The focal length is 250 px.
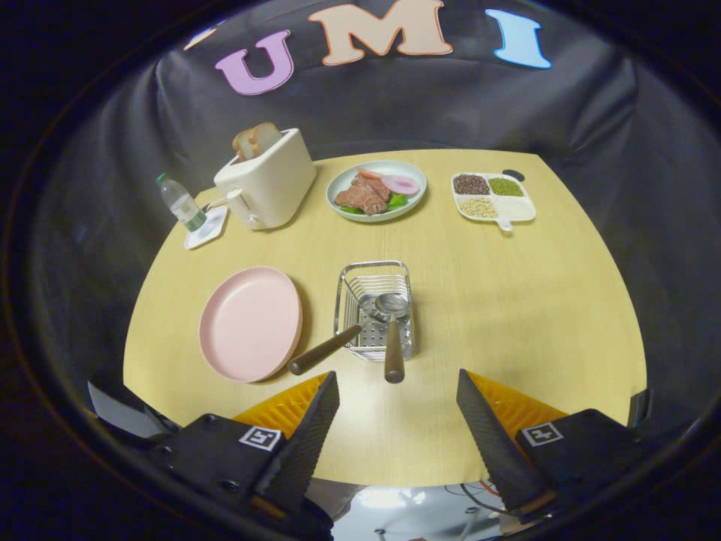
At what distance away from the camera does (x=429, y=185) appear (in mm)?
496

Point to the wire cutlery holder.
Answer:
(369, 312)

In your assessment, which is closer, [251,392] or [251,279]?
[251,392]

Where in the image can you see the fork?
[324,349]

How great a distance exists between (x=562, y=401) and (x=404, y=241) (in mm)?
383

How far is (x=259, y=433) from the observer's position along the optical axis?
0.066m

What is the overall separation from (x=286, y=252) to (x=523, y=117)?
74.6cm

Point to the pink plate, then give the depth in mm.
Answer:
(251,323), 369 mm

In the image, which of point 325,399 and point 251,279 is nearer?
point 325,399

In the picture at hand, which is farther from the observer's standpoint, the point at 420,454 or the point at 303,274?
the point at 303,274

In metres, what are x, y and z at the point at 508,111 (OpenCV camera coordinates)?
(0.383, -0.531, 0.457)

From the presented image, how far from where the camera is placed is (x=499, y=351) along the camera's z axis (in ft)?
0.868

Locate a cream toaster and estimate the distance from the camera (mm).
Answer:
(265, 180), 398 mm

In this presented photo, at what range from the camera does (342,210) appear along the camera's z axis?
0.459m

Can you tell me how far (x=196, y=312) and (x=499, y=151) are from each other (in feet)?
2.956

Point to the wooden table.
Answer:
(517,300)

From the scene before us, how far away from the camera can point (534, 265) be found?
326 mm

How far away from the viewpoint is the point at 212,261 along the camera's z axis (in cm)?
49.6

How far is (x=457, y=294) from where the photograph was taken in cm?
33.0

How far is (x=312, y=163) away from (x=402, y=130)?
30.8cm

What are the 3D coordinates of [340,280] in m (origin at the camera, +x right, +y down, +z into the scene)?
(-0.021, 0.012, 0.259)

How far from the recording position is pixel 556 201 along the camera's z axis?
40.0cm

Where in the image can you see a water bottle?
[181, 201]
